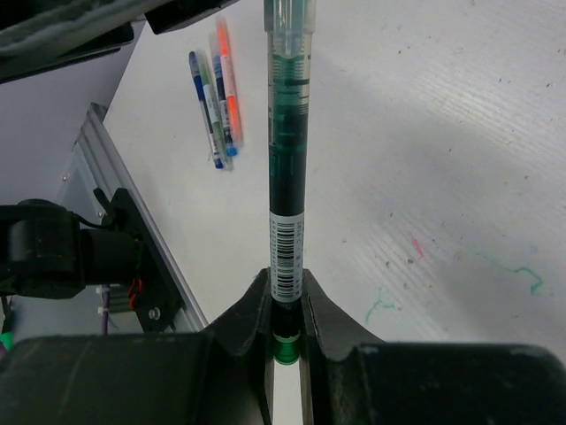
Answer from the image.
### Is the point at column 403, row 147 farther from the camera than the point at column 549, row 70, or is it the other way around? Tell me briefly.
The point at column 403, row 147, I'd say.

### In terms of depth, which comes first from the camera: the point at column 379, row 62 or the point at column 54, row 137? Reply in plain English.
The point at column 379, row 62, by the look of it.

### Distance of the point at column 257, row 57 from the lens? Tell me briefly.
0.331 metres or so.

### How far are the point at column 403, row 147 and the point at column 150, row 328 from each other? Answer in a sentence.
That's roughly 0.327 metres.

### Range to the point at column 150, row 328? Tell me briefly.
0.387 metres.

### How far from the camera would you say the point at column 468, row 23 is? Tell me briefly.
Looks like 0.214 metres.

